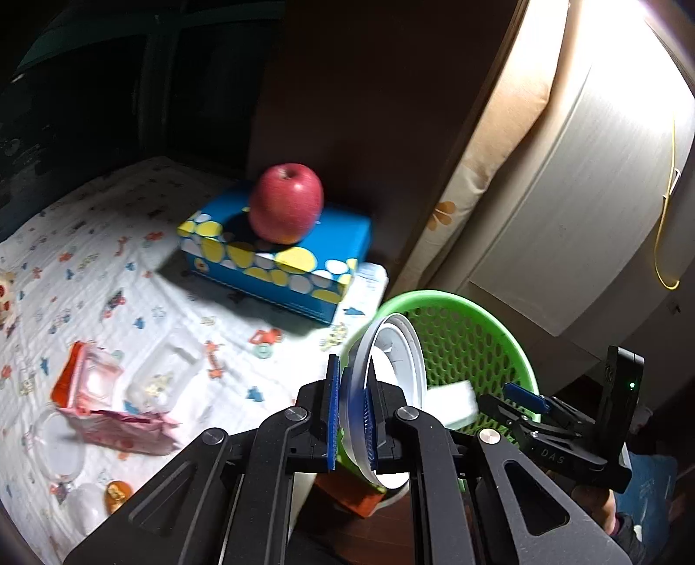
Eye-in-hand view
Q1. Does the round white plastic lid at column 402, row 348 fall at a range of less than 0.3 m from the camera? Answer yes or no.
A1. Yes

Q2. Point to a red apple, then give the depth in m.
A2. column 287, row 209, 0.252 m

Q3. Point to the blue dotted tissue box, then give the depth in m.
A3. column 278, row 261, 0.276 m

